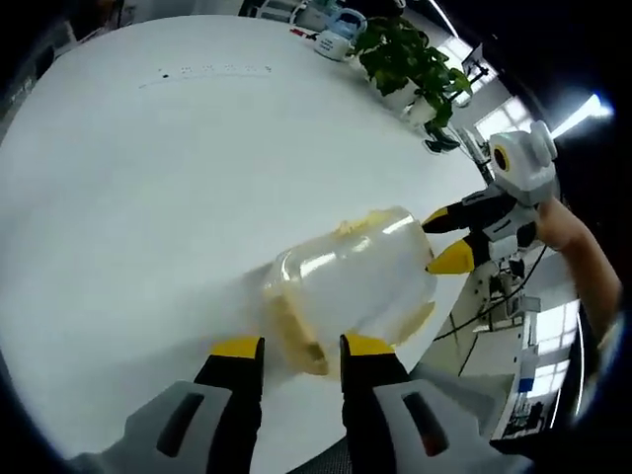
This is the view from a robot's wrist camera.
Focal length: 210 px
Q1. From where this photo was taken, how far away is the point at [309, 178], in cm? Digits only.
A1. 26.0

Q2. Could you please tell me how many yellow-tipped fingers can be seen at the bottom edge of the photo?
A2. Two

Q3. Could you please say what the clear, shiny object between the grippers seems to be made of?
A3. It seems to be made of transparent plastic.

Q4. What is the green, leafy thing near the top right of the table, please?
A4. A potted plant

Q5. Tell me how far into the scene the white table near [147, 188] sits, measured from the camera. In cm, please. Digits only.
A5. 15.9

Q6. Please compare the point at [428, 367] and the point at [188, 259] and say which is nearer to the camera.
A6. point at [188, 259]

